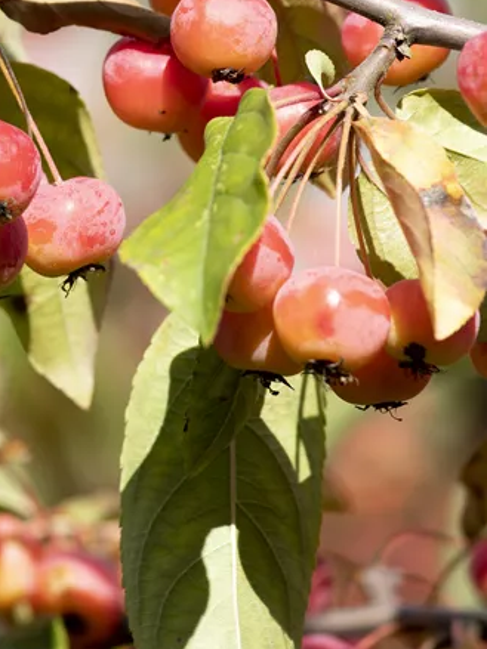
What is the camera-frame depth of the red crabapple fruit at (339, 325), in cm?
100.4
